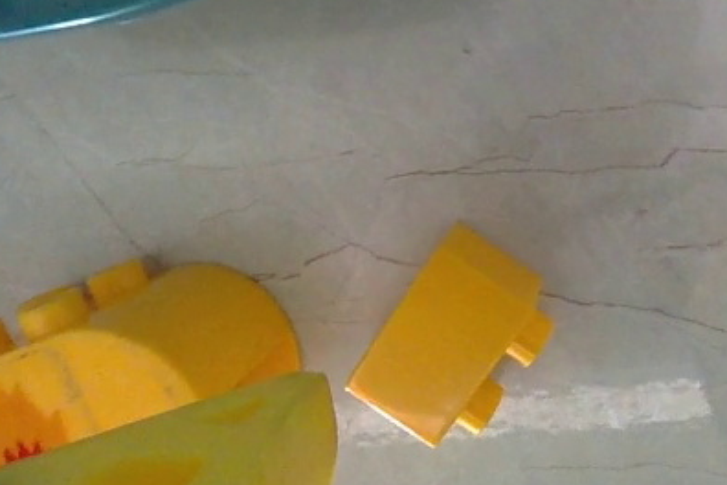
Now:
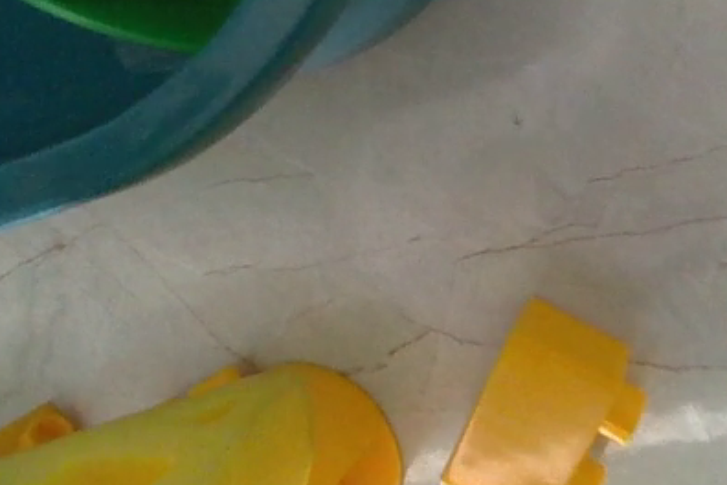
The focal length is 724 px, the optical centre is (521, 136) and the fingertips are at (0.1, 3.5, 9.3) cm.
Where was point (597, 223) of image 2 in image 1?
[530, 158]
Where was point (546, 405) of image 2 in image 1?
[459, 322]
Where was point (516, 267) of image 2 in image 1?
[445, 191]
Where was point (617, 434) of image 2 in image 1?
[523, 356]
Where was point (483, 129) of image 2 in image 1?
[433, 53]
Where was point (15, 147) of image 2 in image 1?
out of view
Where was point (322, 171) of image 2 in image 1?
[261, 73]
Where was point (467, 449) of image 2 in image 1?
[373, 360]
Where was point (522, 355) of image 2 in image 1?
[440, 277]
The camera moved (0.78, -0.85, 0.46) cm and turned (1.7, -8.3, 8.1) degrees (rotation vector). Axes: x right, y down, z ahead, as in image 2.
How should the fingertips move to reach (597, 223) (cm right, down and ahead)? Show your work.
Same point in image 1: (530, 158)
Lens distortion: small
Without the rotation = (530, 158) rotated by (-1.7, 8.3, -8.1) degrees = (640, 171)
Parallax in y = 171 - 223 = -52 px
Pixels from centre = 171 - 136 = 35 px
Depth = (focal length * move down - pixels from centre * move ahead) / parallax = (724 * (-0.85) - 35 * 0.46) / (-52) = (-615.4 - 16.1) / (-52) = -631.5 / (-52) = 12.1 cm
Right of the camera = (x - centre x) * depth / focal length = (597 - 521) * 12.1 / 724 = 1.3 cm
Down from the camera = (y - centre y) * depth / focal length = (223 - 136) * 12.1 / 724 = 1.5 cm
From the fingertips = (right, down, depth) - fingertips = (1.3, 1.5, 12.1) - (0.1, 3.5, 9.3) = (1.2, -2.0, 2.8) cm
Between the fingers? no
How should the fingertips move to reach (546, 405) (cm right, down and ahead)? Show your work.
Same point in image 1: (459, 322)
Lens distortion: small
Without the rotation = (459, 322) rotated by (-1.7, 8.3, -8.1) degrees = (592, 345)
Parallax in y = 345 - 405 = -60 px
Pixels from centre = 345 - 136 = 209 px
Depth = (focal length * move down - pixels from centre * move ahead) / parallax = (724 * (-0.85) - 209 * 0.46) / (-60) = (-615.4 - 96.14) / (-60) = -711.54 / (-60) = 11.9 cm
Right of the camera = (x - centre x) * depth / focal length = (546 - 521) * 11.9 / 724 = 0.4 cm
Down from the camera = (y - centre y) * depth / focal length = (405 - 136) * 11.9 / 724 = 4.4 cm
From the fingertips = (right, down, depth) - fingertips = (0.4, 4.4, 11.9) - (0.1, 3.5, 9.3) = (0.3, 0.9, 2.6) cm
Between the fingers? no
